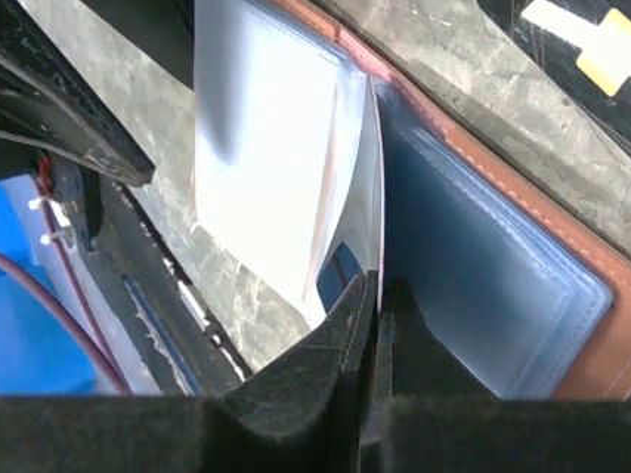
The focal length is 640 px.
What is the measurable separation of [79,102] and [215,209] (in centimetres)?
6.4

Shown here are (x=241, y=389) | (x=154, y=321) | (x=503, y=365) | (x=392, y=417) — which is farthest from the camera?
(x=154, y=321)

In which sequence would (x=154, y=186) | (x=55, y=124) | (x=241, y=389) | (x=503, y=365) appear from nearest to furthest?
(x=241, y=389), (x=503, y=365), (x=55, y=124), (x=154, y=186)

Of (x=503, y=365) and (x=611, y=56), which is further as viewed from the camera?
(x=503, y=365)

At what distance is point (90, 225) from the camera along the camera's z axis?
41.7 cm

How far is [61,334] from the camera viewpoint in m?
0.633

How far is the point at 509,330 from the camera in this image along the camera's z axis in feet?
0.434

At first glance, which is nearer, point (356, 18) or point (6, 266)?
point (356, 18)

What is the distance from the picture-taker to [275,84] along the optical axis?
0.574 feet

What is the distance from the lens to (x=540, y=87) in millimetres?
114

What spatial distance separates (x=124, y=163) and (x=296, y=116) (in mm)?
53

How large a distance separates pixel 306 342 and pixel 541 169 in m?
0.056

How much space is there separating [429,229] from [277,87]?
6.1cm

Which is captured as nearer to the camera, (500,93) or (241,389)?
(241,389)

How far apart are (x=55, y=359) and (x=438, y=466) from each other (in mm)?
643

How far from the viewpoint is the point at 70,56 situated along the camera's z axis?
0.374 m

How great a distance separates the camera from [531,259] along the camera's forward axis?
12.3 cm

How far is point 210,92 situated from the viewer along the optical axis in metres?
0.204

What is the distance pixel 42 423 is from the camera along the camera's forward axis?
3.5 cm

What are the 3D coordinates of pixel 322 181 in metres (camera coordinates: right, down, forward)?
(0.002, -0.015, 0.172)

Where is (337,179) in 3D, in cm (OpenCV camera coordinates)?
(0.6, -1.5, 16.7)

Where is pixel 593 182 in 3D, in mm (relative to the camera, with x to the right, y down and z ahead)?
(50, -10, 110)

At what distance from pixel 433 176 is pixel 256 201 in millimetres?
79
